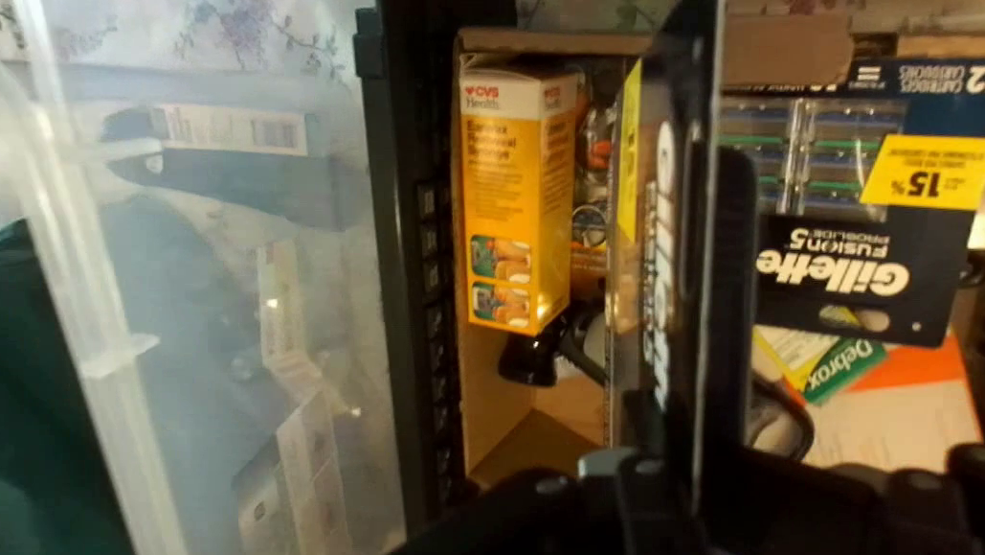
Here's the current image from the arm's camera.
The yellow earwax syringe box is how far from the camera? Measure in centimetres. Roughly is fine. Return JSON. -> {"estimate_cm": 33}
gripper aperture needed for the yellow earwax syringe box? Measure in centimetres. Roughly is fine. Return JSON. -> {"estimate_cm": 6}
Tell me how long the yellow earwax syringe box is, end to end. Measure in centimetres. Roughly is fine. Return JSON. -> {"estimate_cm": 13}
